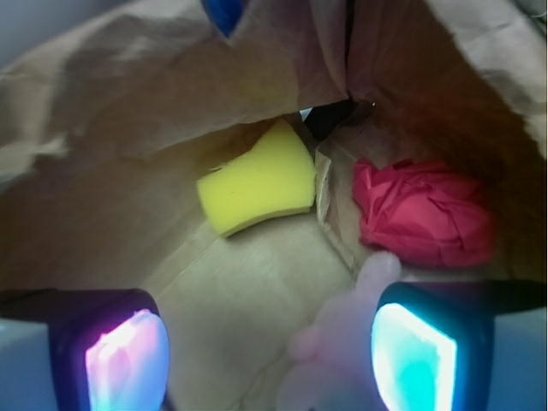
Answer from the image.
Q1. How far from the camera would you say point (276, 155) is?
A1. roughly 13.0 centimetres

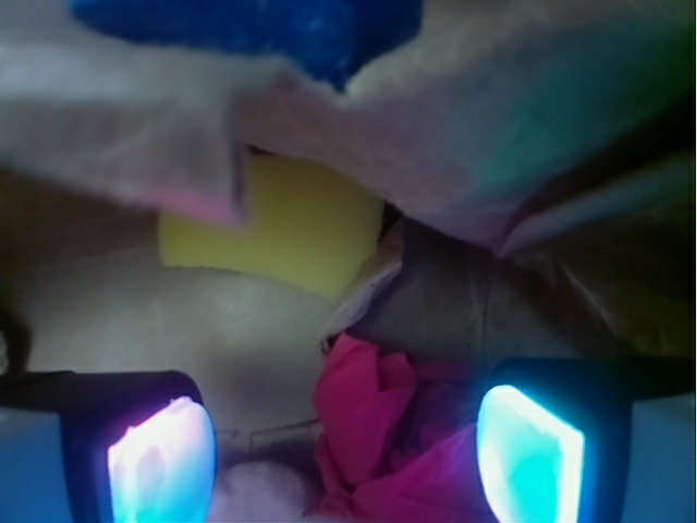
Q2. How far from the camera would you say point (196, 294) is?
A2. roughly 11.1 centimetres

